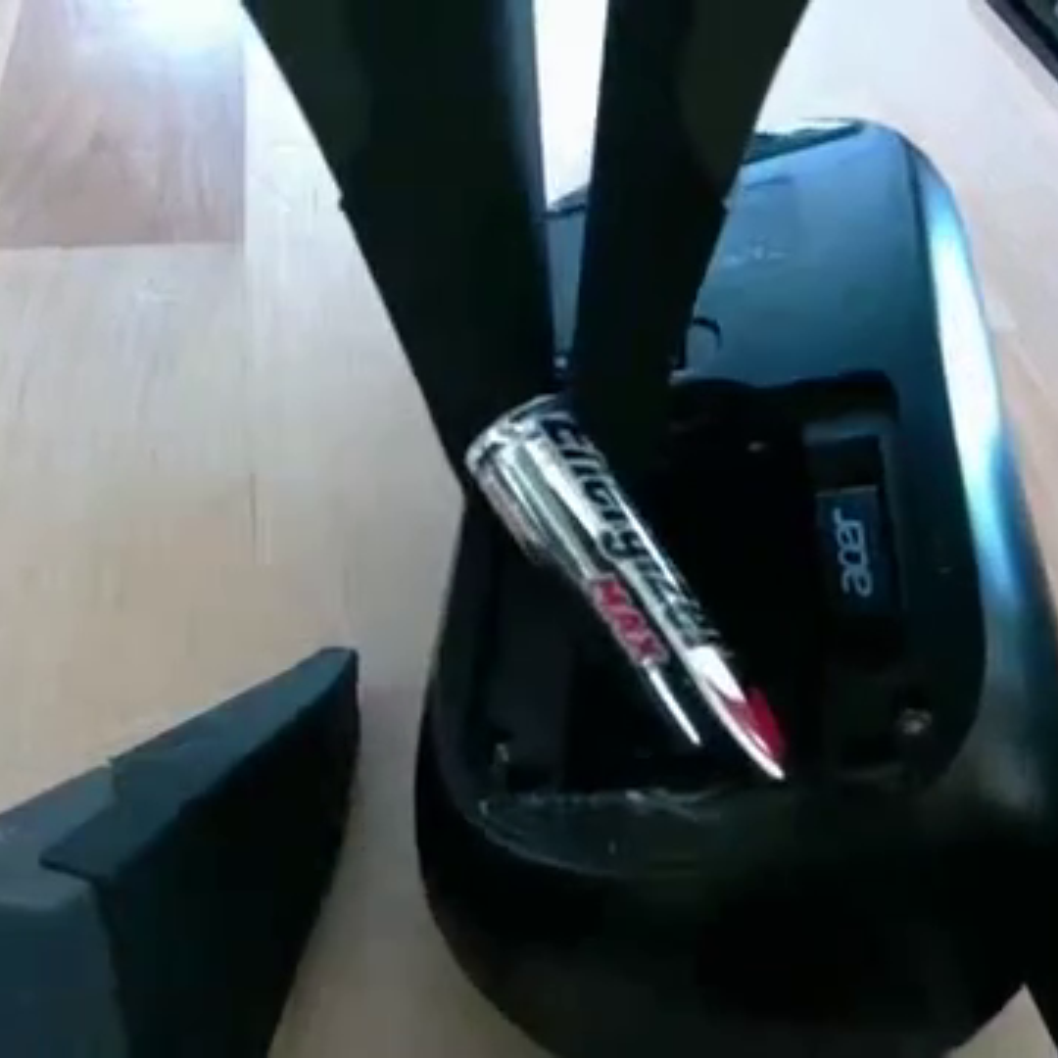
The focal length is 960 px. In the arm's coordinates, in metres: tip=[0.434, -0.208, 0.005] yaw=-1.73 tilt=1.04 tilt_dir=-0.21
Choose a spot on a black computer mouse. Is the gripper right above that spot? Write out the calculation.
Black computer mouse: pixel (941, 442)
Spot straight below the gripper: (651, 703)
Offset right in the image: about 0.020 m
Offset up in the image: about 0.005 m
Image right, in the arm's axes = (cos(yaw), sin(yaw)) = (cos(-1.73), sin(-1.73)) = (-0.159, -0.987)
Image up, in the arm's axes = (-sin(yaw), cos(yaw)) = (0.987, -0.159)
Move = offset right * image right + offset up * image up = 0.020 * (-0.159, -0.987) + 0.005 * (0.987, -0.159) = (0.002, -0.021) m
New position = tip + move = (0.434, -0.208) + (0.002, -0.021) = (0.436, -0.229) m
Distance to move = sqrt(0.002^2 + (-0.021)^2) = 0.021 m
Lined up (within 0.02 m)? 0.021 >= 0.02, so no
